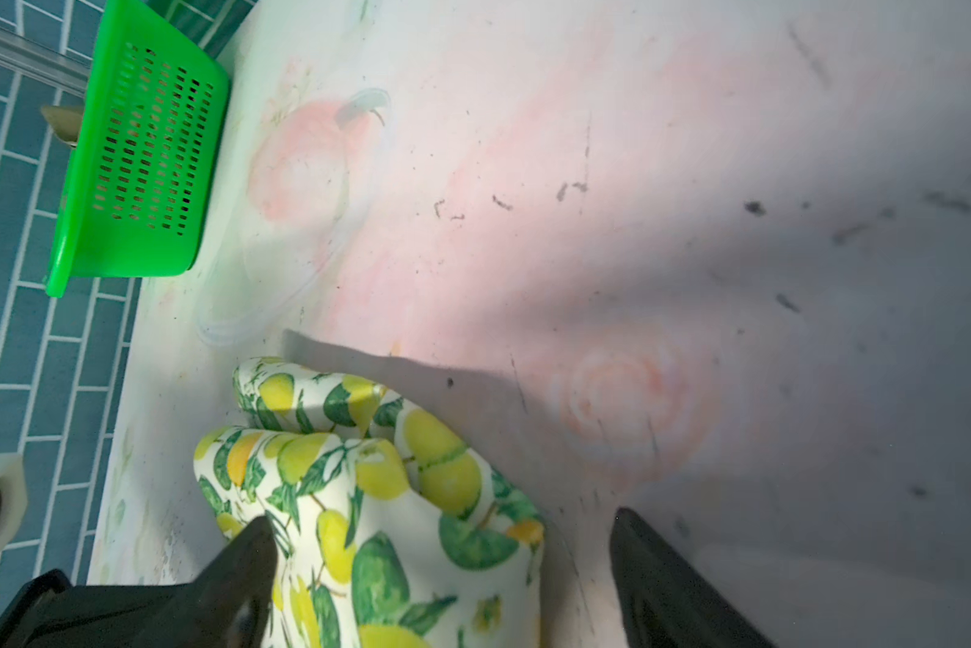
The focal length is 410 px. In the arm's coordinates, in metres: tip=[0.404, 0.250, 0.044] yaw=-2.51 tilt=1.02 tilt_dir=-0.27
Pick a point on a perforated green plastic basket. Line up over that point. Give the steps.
Perforated green plastic basket: at (156, 91)
Spot straight below the gripper: (472, 517)
Error right in the picture ≈ -0.301 m
Error up in the picture ≈ 0.269 m
Picture right, in the arm's axes = (cos(yaw), sin(yaw)) = (cos(-2.51), sin(-2.51)) = (-0.807, -0.590)
Picture up, in the arm's axes = (-sin(yaw), cos(yaw)) = (0.590, -0.807)
Move = error right * picture right + error up * picture up = -0.301 * (-0.807, -0.590) + 0.269 * (0.590, -0.807) = (0.402, -0.039) m
New position = tip + move = (0.404, 0.250) + (0.402, -0.039) = (0.806, 0.211) m
Distance to move = sqrt(0.402^2 + (-0.039)^2) = 0.404 m
Already lined up (within 0.02 m)? 0.404 >= 0.02, so no
